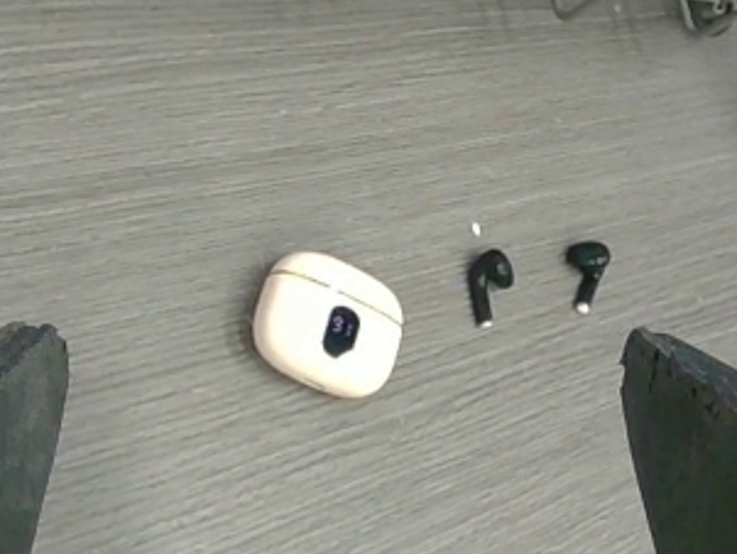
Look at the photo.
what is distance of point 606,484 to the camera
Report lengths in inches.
15.8
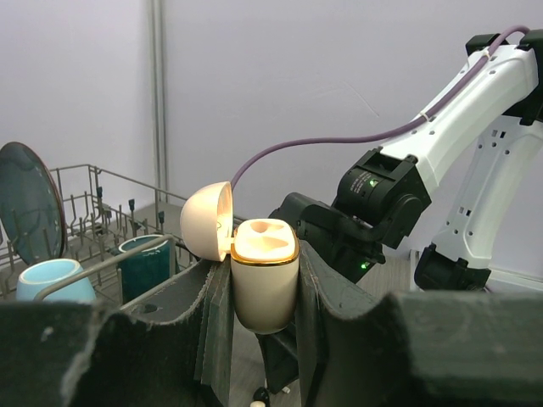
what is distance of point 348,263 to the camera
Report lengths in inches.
12.6
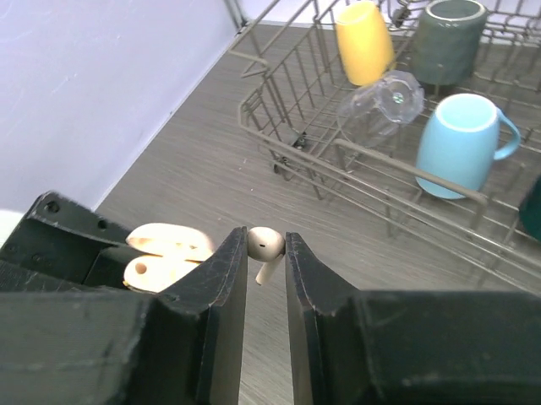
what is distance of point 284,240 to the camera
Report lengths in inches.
5.8
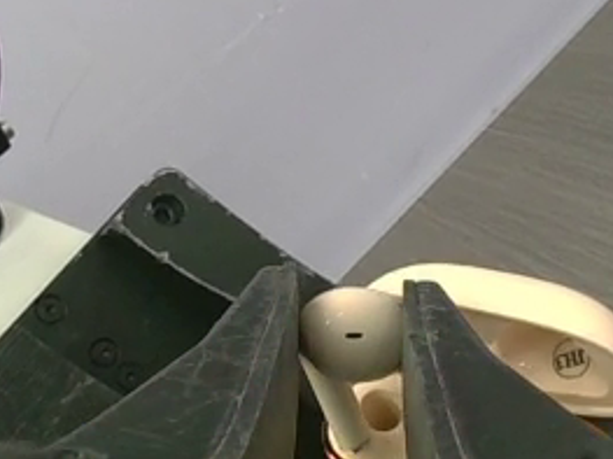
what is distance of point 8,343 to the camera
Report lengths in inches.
7.4
